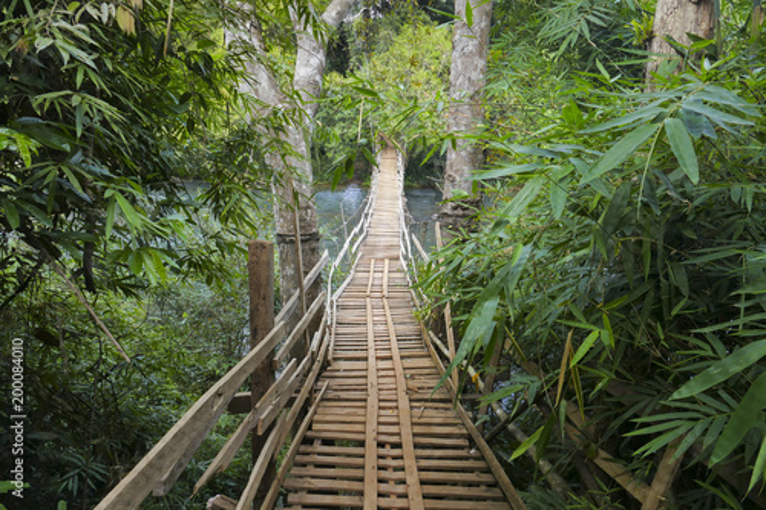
Prompt: whats closer to the camera the surface at (x=157, y=101) or the wooden stake at (x=259, y=333)
Response: The surface at (x=157, y=101)

Prompt: From this vantage point, how far off is the surface at (x=674, y=304)?
Response: 215 cm

Prompt: Depth to the surface at (x=618, y=392), please.
Response: 242 cm

Prompt: How far into the scene is the surface at (x=481, y=11), counting from the camera?
Response: 504 cm

